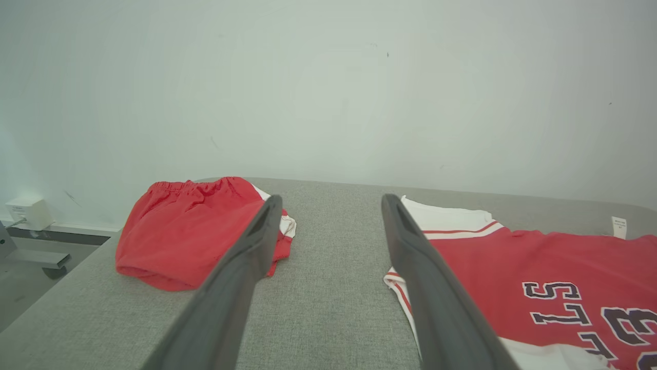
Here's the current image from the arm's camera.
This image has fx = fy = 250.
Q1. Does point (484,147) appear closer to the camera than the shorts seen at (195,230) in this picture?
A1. no

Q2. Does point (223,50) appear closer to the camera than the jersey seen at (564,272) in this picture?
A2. no

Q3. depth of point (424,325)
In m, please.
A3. 0.067 meters

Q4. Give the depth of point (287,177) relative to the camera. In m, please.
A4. 0.645 meters

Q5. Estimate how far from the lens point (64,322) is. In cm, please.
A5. 21.2 centimeters

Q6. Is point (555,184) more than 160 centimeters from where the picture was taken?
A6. no

